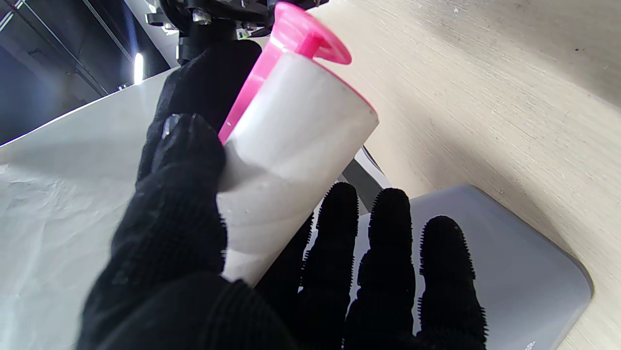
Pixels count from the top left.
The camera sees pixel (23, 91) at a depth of 285.1 centimetres.
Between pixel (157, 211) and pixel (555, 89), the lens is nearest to pixel (157, 211).
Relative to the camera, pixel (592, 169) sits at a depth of 16.7 centimetres.
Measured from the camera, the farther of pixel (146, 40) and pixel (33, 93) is pixel (146, 40).
